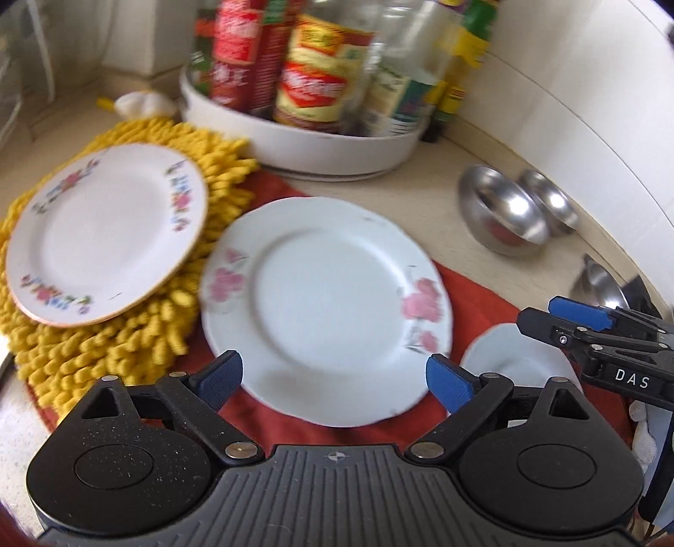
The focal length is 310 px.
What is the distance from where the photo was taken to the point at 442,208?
332 mm

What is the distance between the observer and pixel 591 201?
40.3 cm

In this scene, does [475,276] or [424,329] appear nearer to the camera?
[424,329]

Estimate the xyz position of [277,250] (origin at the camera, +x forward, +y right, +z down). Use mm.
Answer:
(224, -43, -25)

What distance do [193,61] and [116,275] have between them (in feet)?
0.763

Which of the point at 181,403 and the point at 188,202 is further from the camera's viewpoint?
the point at 188,202

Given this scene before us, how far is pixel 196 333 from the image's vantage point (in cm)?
17.8

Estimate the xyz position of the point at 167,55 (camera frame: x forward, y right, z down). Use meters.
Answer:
(0.267, -0.209, -0.283)

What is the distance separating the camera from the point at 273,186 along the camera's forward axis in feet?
0.855

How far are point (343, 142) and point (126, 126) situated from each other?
0.224 m

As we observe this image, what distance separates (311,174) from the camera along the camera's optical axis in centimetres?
28.2

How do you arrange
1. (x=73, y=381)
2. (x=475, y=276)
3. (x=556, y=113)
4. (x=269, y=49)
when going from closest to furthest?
(x=73, y=381), (x=269, y=49), (x=475, y=276), (x=556, y=113)

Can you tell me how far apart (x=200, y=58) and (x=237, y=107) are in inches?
3.34

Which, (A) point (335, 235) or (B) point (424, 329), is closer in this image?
(B) point (424, 329)

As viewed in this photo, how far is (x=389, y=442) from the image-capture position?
17.7 centimetres

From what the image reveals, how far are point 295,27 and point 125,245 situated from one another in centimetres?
20.4

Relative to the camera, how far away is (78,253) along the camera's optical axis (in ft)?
0.545

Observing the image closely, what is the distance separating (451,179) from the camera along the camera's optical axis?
37.6 centimetres

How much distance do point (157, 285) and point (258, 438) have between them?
10.5cm

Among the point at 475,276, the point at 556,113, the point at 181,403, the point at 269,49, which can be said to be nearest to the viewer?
the point at 181,403

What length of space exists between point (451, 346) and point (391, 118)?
210 millimetres

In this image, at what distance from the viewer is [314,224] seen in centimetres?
24.3

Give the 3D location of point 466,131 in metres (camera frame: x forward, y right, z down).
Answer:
(0.426, 0.206, -0.243)
